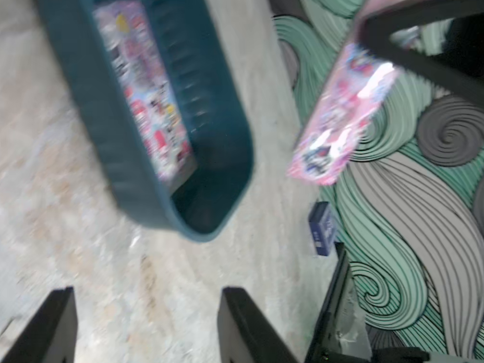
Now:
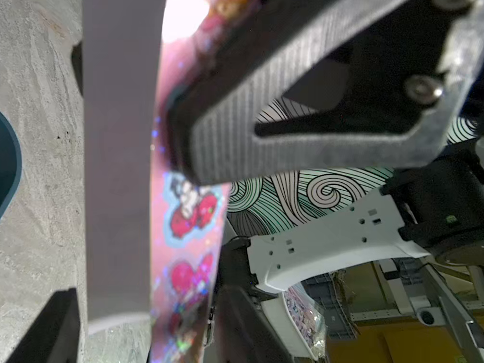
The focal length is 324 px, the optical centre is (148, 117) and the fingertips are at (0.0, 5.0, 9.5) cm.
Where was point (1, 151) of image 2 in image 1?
[237, 148]
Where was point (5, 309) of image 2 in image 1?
[199, 286]
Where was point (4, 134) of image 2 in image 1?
[245, 134]
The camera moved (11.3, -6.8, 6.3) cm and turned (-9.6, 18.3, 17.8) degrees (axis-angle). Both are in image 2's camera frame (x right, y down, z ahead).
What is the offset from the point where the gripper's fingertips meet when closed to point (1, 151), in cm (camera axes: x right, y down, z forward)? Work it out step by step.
In image 1: (237, 148)
Lens distortion: small
With the camera's turn undone = (237, 148) rotated by (9.6, -18.3, -17.8) degrees = (130, 82)
Parallax in x = 130 - 1 = 129 px
Pixels from centre = 130 - 148 = -18 px
Depth = (focal length × move right - pixels from centre × move ahead) / parallax = (324 × 11.3 - (-18) × 6.3) / 129 = (3661.2 - (-113.4)) / 129 = 3774.6 / 129 = 29.3 cm
Right of the camera ≈ -13.2 cm
Down from the camera ≈ 2.9 cm
From the fingertips = (right, down, depth) - fingertips = (-13.2, 2.9, 29.3) - (0.0, 5.0, 9.5) = (-13.2, -2.1, 19.8) cm
Between the fingers? no
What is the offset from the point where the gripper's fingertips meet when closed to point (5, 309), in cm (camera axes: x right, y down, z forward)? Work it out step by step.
In image 1: (199, 286)
Lens distortion: small
With the camera's turn undone = (199, 286) rotated by (9.6, -18.3, -17.8) degrees = (134, 214)
Parallax in x = 134 - 5 = 129 px
Pixels from centre = 134 - 148 = -14 px
Depth = (focal length × move right - pixels from centre × move ahead) / parallax = (324 × 11.3 - (-14) × 6.3) / 129 = (3661.2 - (-88.2)) / 129 = 3749.4 / 129 = 29.1 cm
Right of the camera ≈ -12.9 cm
Down from the camera ≈ 16.2 cm
From the fingertips = (right, down, depth) - fingertips = (-12.9, 16.2, 29.1) - (0.0, 5.0, 9.5) = (-12.9, 11.2, 19.6) cm
Between the fingers? no
